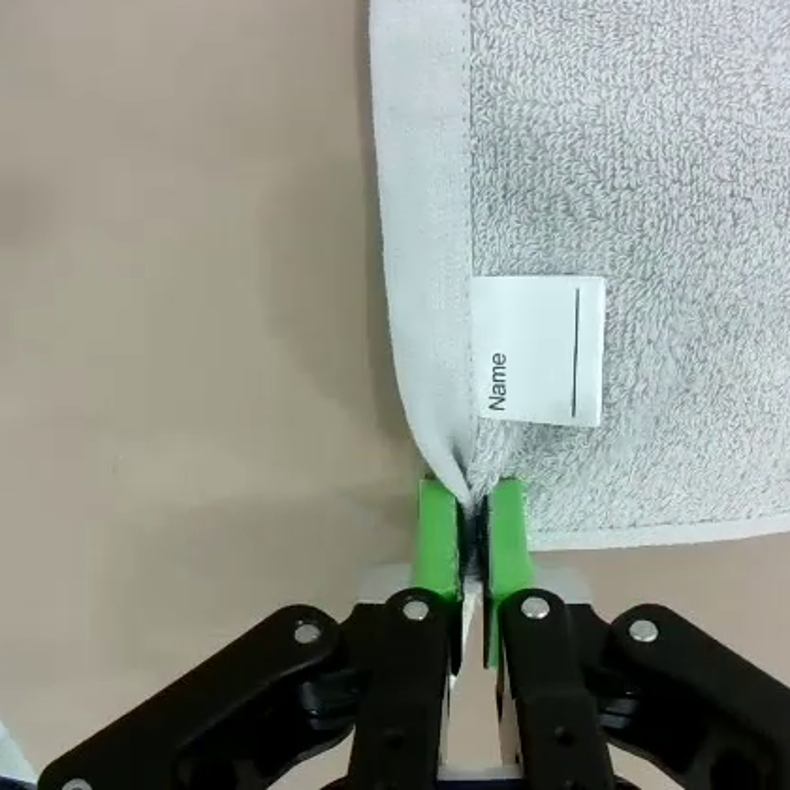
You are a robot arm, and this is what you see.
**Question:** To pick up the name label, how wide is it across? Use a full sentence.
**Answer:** From the image, the width of the name label is estimated at 1.1 inches.

